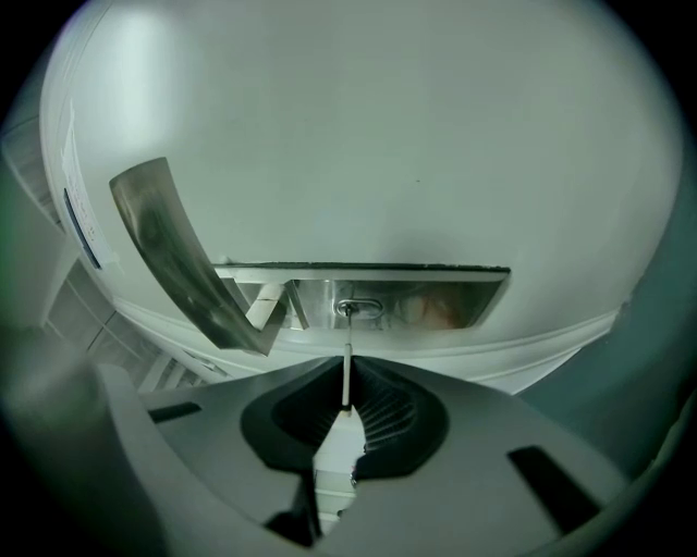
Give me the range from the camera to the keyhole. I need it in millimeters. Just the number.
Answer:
138
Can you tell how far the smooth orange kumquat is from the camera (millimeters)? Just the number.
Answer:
not in view
